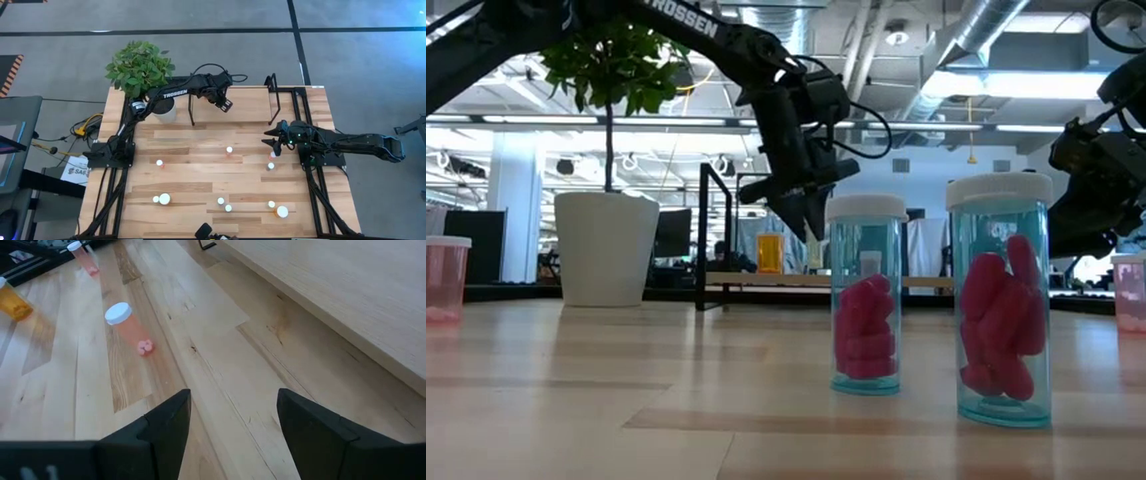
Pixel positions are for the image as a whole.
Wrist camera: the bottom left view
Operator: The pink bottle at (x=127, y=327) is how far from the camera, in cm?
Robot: Looks like 23.0 centimetres.
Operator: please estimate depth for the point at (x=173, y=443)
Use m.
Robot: 0.076 metres.
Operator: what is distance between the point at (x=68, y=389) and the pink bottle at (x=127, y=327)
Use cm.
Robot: The distance is about 11.6 centimetres.
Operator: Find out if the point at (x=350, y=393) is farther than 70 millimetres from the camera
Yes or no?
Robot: Yes.
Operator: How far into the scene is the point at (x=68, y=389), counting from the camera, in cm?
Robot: 26.2 centimetres, roughly.
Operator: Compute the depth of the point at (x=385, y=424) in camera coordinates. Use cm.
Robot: Roughly 14.7 centimetres from the viewpoint.
